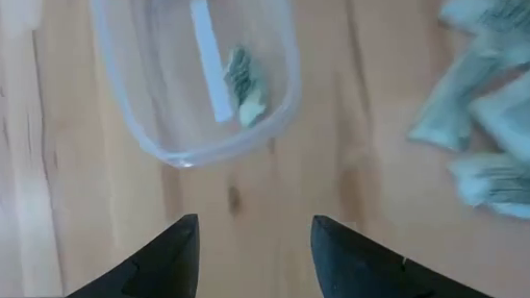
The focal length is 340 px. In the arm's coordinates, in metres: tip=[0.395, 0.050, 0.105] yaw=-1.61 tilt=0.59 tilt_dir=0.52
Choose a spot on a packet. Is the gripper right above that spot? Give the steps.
Packet: pixel (499, 183)
Where the gripper would land: (297, 226)
Error right in the picture ≈ 0.095 m
Error up in the picture ≈ 0.021 m
Picture right, in the arm's axes = (cos(yaw), sin(yaw)) = (cos(-1.61), sin(-1.61)) = (-0.039, -0.999)
Picture up, in the arm's axes = (-sin(yaw), cos(yaw)) = (0.999, -0.039)
Move = error right × picture right + error up × picture up = 0.095 × (-0.039, -0.999) + 0.021 × (0.999, -0.039) = (0.017, -0.096) m
Goal = tip + move = (0.395, 0.050) + (0.017, -0.096) = (0.412, -0.046) m
Length of the move = √(0.017² + (-0.096)²) = 0.097 m
Lined up (within 0.02 m)? 0.097 ≥ 0.02, so no
